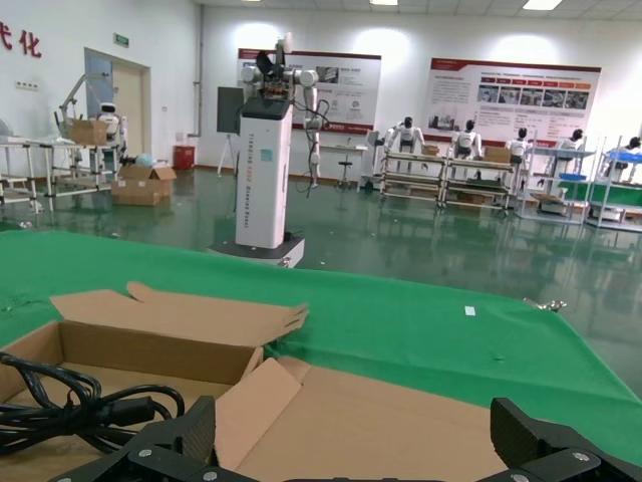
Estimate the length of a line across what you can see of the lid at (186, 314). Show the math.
True size ≈ 33.5 cm
Edge pixels: (55, 296), (294, 329)
Size in the image = √((294 - 55)² + (329 - 296)²) = 241 px
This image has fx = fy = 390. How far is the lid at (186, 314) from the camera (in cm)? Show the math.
Distance = focal length · true size / size in the image = 390 · 33.5 / 241 = 54.2 cm
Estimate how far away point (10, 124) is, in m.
4.506
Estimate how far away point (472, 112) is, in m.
6.092
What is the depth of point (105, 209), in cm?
445.3
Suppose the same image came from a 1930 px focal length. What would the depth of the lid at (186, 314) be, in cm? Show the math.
Distance = focal length · true size / size in the image = 1930 · 33.5 / 241 = 268.3 cm
